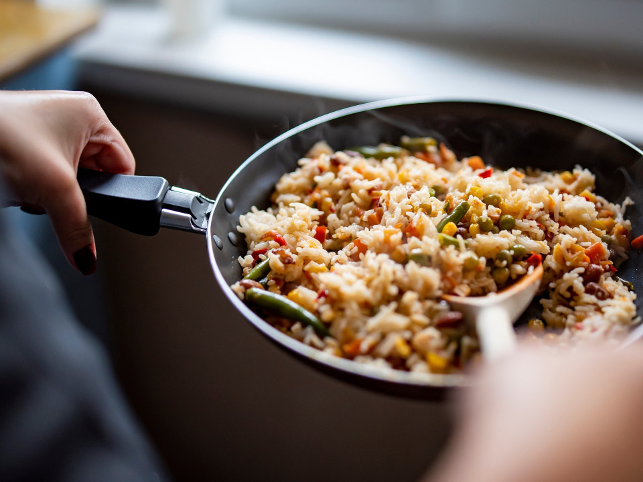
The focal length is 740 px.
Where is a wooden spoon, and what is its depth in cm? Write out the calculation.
Location: (499, 312)
Edge pixels: (478, 332), (542, 270)
Apparent span = sqrt((542 - 478)^2 + (332 - 270)^2) = 89 px
Physical span ≈ 4.7 cm
Distance = focal length * physical span / apparent span = 740 * 4.7 / 89 = 39.1 cm
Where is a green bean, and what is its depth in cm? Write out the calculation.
Location: (285, 308)
Edge pixels: (246, 290), (328, 329)
Apparent span = sqrt((328 - 246)^2 + (329 - 290)^2) = 91 px
Physical span ≈ 5.2 cm
Distance = focal length * physical span / apparent span = 740 * 5.2 / 91 = 42.3 cm
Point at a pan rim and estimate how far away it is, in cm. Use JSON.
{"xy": [433, 377], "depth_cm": 36.0}
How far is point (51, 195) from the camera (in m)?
0.428
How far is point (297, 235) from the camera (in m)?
0.469
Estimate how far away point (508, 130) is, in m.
0.534
